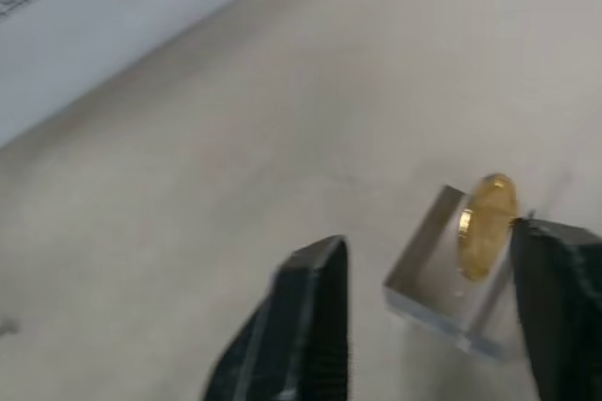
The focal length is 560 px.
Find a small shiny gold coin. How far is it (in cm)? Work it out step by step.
Position in the image: (488, 214)
Endpoints: (461, 271), (508, 177)
Size in pixels = √((508 − 461)² + (271 − 177)²) = 105 px
True size ≈ 2.2 cm
Depth = focal length × true size ÷ size in pixels = 560 × 2.2 ÷ 105 = 11.7 cm
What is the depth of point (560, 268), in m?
0.08
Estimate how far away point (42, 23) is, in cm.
16.7
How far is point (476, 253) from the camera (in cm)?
11.5
